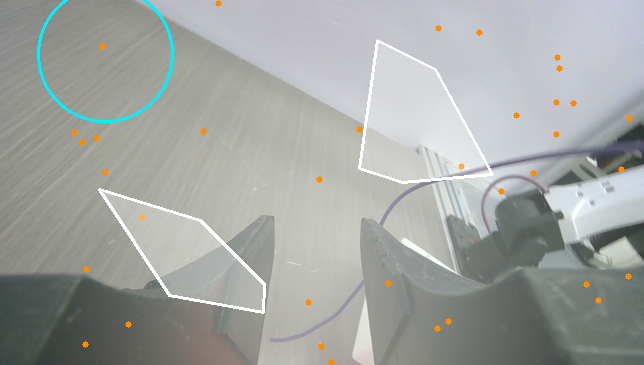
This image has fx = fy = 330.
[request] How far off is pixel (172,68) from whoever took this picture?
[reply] About 478 millimeters
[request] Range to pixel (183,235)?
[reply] About 318 millimeters
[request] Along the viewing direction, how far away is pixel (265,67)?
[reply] About 634 millimeters
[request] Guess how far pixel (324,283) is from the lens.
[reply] About 366 millimeters
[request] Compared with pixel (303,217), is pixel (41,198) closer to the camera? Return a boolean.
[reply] True
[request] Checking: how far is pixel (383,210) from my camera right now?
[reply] About 511 millimeters
